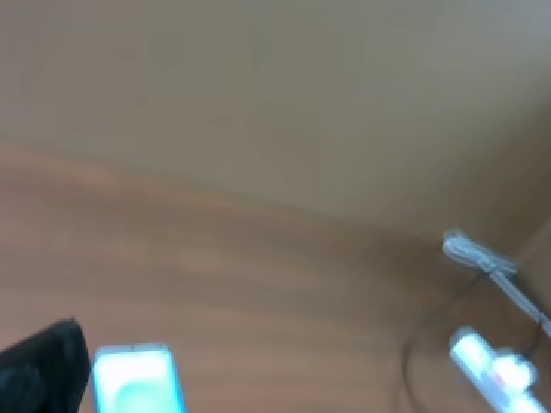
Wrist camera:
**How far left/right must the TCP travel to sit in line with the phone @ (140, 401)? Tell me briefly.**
About 6.1 in to the left, I think.

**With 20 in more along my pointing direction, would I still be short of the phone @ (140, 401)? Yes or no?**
no

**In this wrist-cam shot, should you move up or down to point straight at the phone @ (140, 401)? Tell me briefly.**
Down, toward the phone @ (140, 401).

